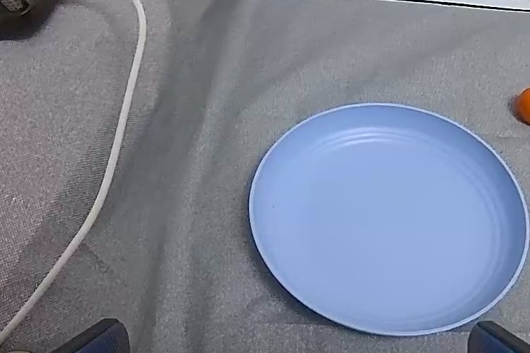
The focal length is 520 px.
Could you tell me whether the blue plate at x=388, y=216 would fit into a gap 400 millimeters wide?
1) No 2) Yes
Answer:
2
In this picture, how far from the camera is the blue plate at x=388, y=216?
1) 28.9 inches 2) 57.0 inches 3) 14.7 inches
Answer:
3
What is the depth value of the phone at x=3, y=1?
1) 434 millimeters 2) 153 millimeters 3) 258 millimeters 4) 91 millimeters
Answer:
3
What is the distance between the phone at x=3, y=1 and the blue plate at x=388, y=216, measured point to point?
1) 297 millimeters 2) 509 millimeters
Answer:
1
